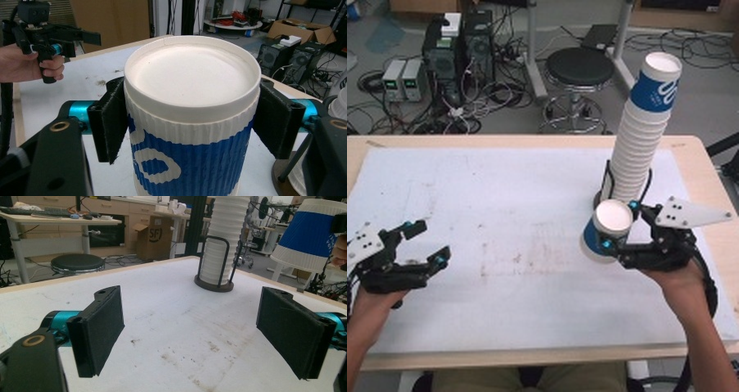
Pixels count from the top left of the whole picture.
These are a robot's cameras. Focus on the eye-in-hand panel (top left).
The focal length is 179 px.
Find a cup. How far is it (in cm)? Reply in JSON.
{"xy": [192, 122], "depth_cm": 6.5}
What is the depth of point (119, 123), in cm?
8.8
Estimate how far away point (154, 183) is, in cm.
8.8
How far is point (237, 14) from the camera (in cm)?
272.4
